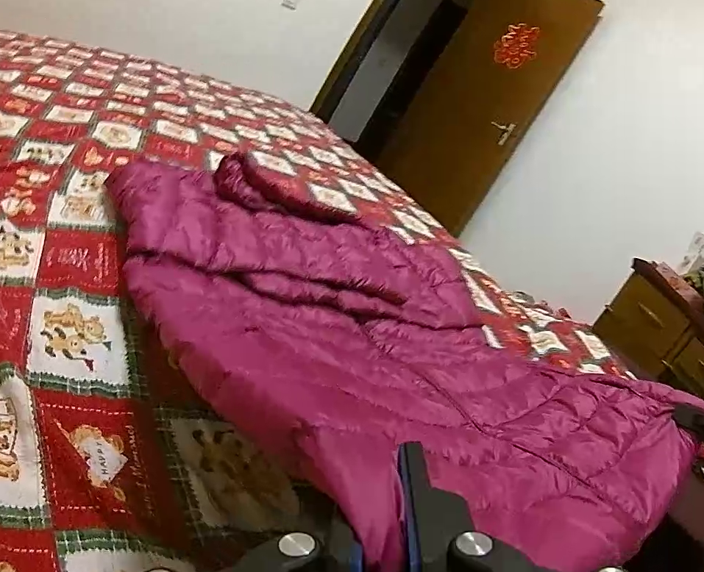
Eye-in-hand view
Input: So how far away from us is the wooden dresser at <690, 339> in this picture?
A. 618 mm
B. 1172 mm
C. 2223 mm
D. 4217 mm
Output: B. 1172 mm
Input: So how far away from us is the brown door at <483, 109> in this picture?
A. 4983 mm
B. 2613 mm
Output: B. 2613 mm
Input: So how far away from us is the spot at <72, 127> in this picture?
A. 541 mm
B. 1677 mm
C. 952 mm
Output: A. 541 mm
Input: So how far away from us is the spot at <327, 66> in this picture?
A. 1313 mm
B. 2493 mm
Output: B. 2493 mm
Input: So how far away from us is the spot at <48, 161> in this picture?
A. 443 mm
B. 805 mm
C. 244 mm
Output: A. 443 mm
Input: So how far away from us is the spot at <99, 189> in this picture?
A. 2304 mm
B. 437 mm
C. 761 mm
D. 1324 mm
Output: B. 437 mm
